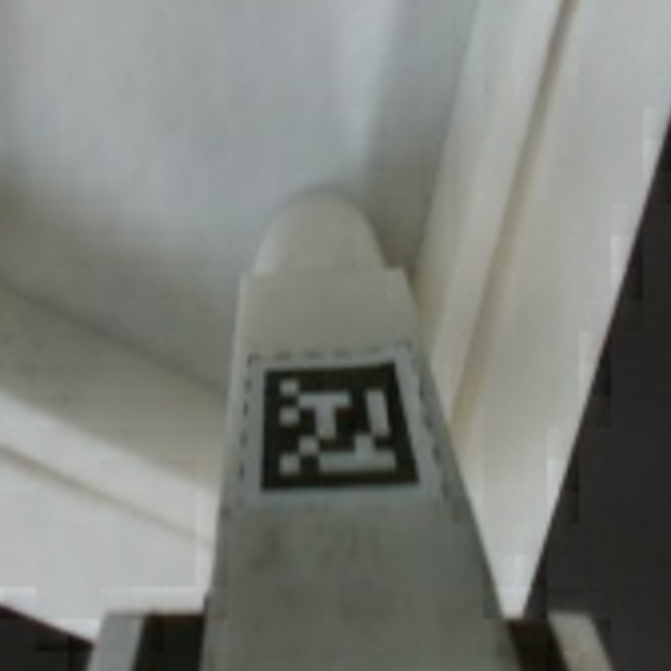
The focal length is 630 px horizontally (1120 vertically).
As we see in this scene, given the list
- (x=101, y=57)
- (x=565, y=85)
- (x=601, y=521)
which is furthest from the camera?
(x=601, y=521)

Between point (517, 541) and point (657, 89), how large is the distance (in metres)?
0.06

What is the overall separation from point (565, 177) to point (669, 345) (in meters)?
0.06

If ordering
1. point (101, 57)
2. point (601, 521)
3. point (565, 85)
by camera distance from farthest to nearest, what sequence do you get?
point (601, 521)
point (101, 57)
point (565, 85)

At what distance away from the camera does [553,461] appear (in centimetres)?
13.1

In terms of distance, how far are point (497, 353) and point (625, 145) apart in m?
0.03

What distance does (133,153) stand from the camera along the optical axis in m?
0.14

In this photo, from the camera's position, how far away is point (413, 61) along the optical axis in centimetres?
13.7

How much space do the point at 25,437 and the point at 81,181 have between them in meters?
0.04

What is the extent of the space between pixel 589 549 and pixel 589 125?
0.08m

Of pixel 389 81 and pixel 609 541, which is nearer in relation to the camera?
pixel 389 81

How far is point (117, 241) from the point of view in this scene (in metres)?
0.14

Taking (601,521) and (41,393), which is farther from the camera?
(601,521)

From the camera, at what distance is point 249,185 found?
142mm

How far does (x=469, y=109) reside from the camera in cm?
12.8

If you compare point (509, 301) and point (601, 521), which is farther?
point (601, 521)

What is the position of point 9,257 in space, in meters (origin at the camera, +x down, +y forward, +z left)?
(-0.010, 0.143, 0.076)

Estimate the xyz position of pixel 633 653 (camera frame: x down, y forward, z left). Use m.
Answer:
(0.049, 0.179, -0.081)

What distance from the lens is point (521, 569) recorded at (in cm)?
13.7

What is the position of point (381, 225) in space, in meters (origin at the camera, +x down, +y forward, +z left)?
(-0.014, 0.145, -0.011)

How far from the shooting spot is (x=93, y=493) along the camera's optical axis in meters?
0.13

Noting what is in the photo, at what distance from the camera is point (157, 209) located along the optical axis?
0.466ft
